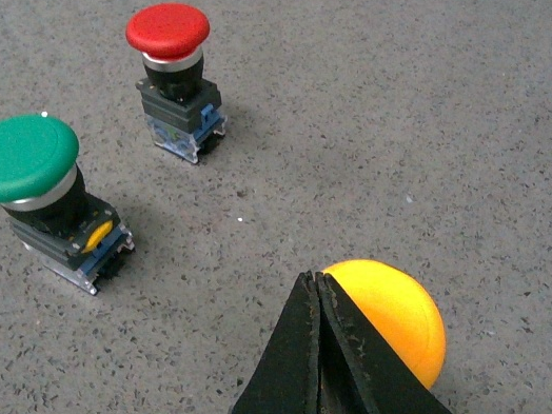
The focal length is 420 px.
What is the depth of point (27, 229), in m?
0.167
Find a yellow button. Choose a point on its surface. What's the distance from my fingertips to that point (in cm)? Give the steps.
Where the fingertips would meet: pixel (298, 285), depth ≈ 10.0 cm
Yellow button: pixel (397, 324), depth ≈ 10.6 cm
Ahead = object depth - fingertip depth = 10.6 - 10.0 = 0.6 cm
Right of the fingertips ≈ 2.6 cm
Down from the fingertips ≈ 1.1 cm
Straight-line distance = sqrt(ahead^2 + right^2 + down^2) = sqrt(0.6^2 + 2.6^2 + 1.1^2) = 2.9 cm
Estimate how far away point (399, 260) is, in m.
0.205
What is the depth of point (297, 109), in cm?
27.3
